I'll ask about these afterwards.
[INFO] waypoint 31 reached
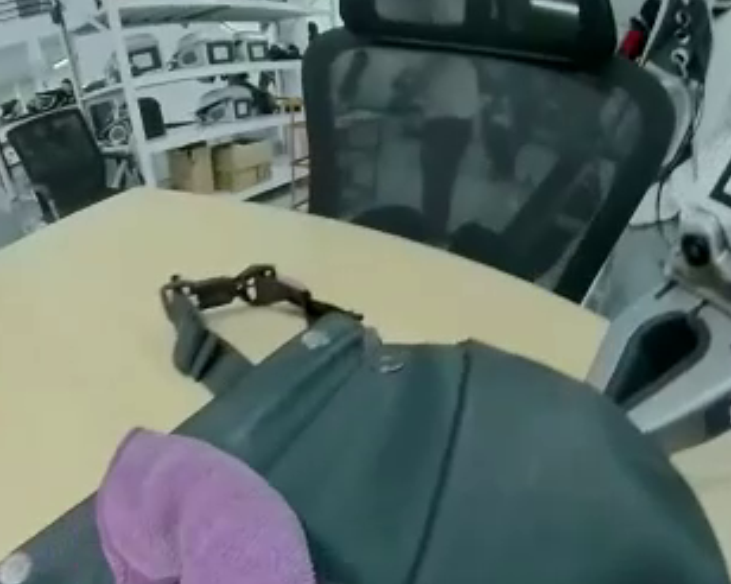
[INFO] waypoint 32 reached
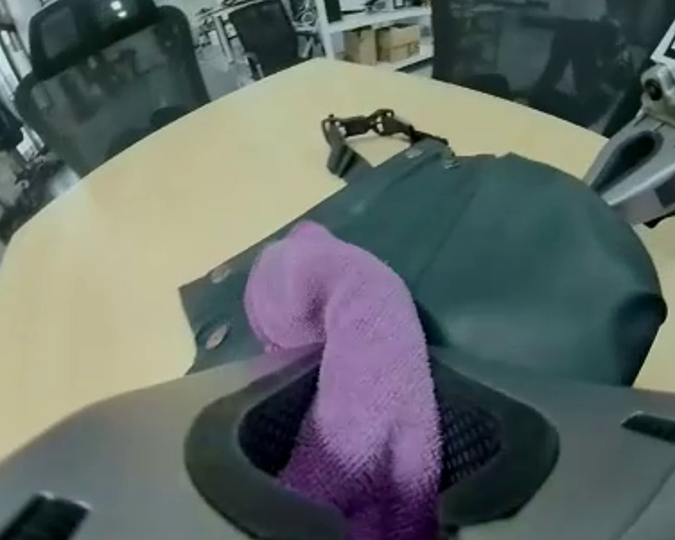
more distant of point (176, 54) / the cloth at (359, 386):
point (176, 54)
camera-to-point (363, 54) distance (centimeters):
186.9
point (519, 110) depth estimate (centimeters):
32.0
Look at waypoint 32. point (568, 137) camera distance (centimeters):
26.7
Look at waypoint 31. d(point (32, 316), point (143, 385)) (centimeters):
20.2
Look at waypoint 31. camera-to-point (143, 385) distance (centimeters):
21.9
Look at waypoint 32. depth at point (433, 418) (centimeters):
7.7
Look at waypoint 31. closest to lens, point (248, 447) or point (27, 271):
point (248, 447)
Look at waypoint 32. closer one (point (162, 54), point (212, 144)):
point (212, 144)
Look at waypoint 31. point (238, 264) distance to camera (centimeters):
38.8
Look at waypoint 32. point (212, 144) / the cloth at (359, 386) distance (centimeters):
49.6
